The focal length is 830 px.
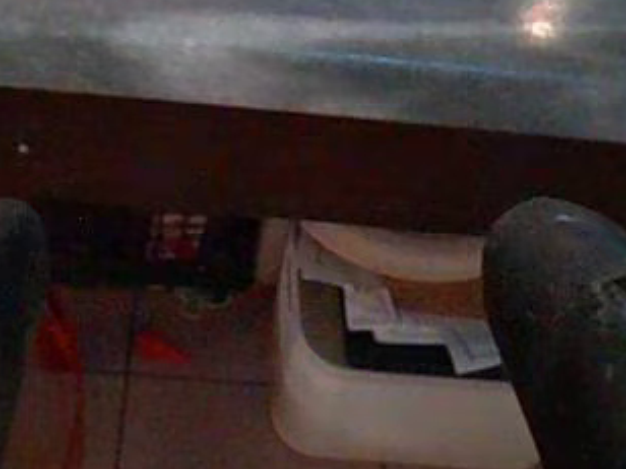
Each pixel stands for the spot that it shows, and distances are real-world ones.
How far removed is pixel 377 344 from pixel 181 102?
56.2 centimetres

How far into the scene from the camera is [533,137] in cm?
20.2

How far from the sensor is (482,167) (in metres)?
0.208

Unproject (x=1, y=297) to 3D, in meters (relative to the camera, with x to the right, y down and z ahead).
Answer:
(-0.031, 0.006, 0.080)

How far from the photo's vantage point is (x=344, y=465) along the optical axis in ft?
2.894

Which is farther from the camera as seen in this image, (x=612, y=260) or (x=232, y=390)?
(x=232, y=390)

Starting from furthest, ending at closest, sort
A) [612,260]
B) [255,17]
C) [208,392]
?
[208,392], [255,17], [612,260]

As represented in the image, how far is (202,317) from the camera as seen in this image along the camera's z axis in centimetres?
92.3

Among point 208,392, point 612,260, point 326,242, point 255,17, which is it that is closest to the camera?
point 612,260

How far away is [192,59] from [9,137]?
0.053m

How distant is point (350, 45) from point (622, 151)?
2.85 inches

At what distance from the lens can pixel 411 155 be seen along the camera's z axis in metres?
0.205

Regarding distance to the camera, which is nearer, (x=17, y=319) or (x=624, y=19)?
(x=17, y=319)

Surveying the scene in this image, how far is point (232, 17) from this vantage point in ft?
0.589

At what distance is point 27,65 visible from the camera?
0.586 feet

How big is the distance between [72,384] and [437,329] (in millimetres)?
381

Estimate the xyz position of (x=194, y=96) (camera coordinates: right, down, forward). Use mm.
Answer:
(-28, -32, 188)

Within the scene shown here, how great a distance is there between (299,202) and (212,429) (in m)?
0.691

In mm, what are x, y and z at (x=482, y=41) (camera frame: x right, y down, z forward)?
(38, -44, 191)

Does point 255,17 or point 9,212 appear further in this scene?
point 255,17

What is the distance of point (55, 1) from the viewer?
172 millimetres

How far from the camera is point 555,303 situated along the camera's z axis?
8.5cm

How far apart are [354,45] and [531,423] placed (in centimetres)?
11.3
